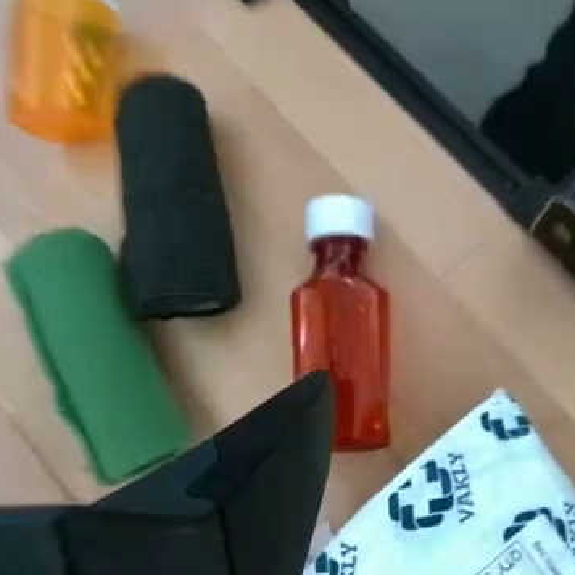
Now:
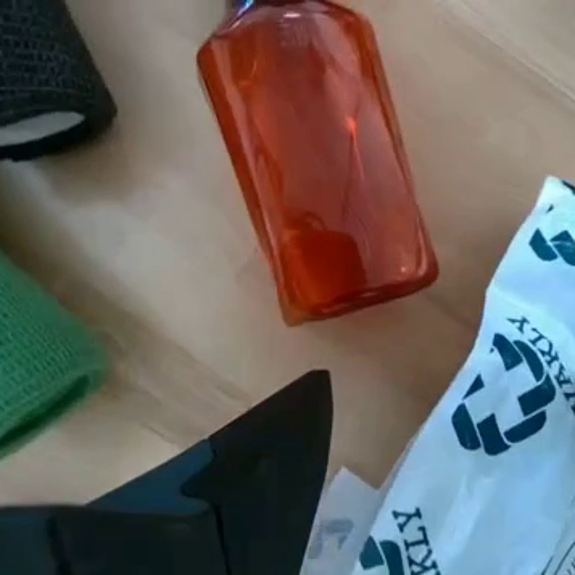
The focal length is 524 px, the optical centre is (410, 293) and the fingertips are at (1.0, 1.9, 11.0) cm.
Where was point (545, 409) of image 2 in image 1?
[443, 514]
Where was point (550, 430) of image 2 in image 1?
[443, 528]
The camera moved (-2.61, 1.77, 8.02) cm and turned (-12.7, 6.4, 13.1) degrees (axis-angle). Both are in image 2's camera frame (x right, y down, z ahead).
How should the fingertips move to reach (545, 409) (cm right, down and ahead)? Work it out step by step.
Same point in image 1: (443, 514)
Lens distortion: small
Corrected for the turn = (443, 514) rotated by (12.7, -6.4, -13.1) degrees = (418, 381)
Disparity in x = 418 - 545 = -127 px
Pixels from centre = 418 - 410 = 8 px
Depth = (focal length * move right - pixels from centre * move ahead) / disparity = (524 * (-2.61) - 8 * 8.02) / (-127) = (-1367.64 - 64.16) / (-127) = -1431.8 / (-127) = 11.3 cm
Right of the camera = (x - centre x) * depth / focal length = (545 - 410) * 11.3 / 524 = 2.9 cm
Down from the camera = (y - centre y) * depth / focal length = (409 - 293) * 11.3 / 524 = 2.5 cm
From the fingertips = (right, down, depth) - fingertips = (2.9, 2.5, 11.3) - (1.0, 1.9, 11.0) = (1.9, 0.6, 0.3) cm
Between the fingers? yes
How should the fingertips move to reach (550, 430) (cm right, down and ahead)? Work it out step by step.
Same point in image 1: (443, 528)
Lens distortion: small
Corrected for the turn = (443, 528) rotated by (12.7, -6.4, -13.1) degrees = (420, 393)
Disparity in x = 420 - 550 = -130 px
Pixels from centre = 420 - 410 = 10 px
Depth = (focal length * move right - pixels from centre * move ahead) / disparity = (524 * (-2.61) - 10 * 8.02) / (-130) = (-1367.64 - 80.2) / (-130) = -1447.84 / (-130) = 11.1 cm
Right of the camera = (x - centre x) * depth / focal length = (550 - 410) * 11.1 / 524 = 3.0 cm
Down from the camera = (y - centre y) * depth / focal length = (430 - 293) * 11.1 / 524 = 2.9 cm
From the fingertips = (right, down, depth) - fingertips = (3.0, 2.9, 11.1) - (1.0, 1.9, 11.0) = (2.0, 1.0, 0.1) cm
Between the fingers? maybe
